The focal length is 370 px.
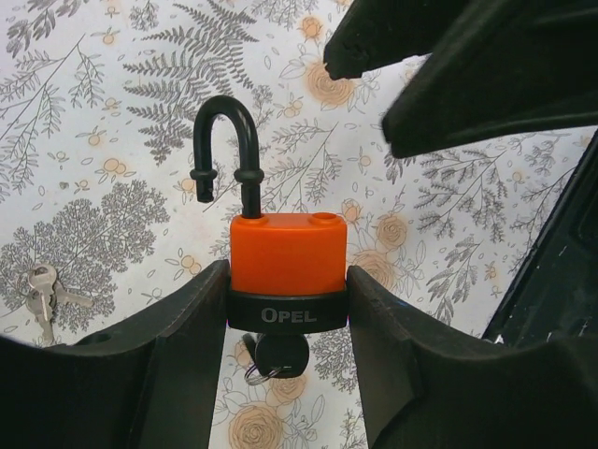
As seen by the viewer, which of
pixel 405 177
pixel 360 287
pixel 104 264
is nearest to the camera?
pixel 360 287

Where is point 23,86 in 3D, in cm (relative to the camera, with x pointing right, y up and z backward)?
(-20.8, 11.0, -28.1)

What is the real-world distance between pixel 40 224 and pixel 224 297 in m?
0.21

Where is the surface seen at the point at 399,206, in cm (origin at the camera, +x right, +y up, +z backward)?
(9.3, 1.9, -31.5)

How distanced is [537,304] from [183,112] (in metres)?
0.35

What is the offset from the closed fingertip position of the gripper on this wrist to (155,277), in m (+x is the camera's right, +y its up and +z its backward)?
(-0.100, -0.019, -0.124)

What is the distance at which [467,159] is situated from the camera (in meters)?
0.33

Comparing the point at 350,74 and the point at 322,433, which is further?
the point at 322,433

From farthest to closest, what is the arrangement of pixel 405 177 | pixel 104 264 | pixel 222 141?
pixel 405 177 → pixel 222 141 → pixel 104 264

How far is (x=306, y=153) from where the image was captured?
0.31 metres

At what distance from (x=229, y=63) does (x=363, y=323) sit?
0.27 meters

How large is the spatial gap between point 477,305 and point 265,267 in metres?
0.25

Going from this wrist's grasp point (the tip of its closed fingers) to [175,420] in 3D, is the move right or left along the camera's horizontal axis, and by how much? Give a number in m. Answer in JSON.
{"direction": "left", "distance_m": 0.025}

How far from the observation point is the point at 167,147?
291 mm

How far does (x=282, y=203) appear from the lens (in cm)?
29.9

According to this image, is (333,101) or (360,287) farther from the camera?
(333,101)

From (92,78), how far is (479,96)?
30.5 cm

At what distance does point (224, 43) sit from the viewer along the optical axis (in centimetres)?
31.4

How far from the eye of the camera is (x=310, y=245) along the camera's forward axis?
0.13 metres

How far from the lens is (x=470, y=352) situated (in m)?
0.06

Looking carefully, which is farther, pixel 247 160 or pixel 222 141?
pixel 222 141

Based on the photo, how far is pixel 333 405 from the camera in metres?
0.28

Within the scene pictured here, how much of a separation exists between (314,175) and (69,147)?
0.19 metres

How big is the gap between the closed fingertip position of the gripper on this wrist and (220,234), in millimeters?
148

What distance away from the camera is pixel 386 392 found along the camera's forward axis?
8.8cm

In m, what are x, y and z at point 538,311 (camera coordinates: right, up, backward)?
(0.217, -0.074, -0.319)

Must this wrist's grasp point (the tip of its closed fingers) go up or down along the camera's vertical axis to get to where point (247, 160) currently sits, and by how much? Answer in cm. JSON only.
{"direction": "up", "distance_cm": 4.1}
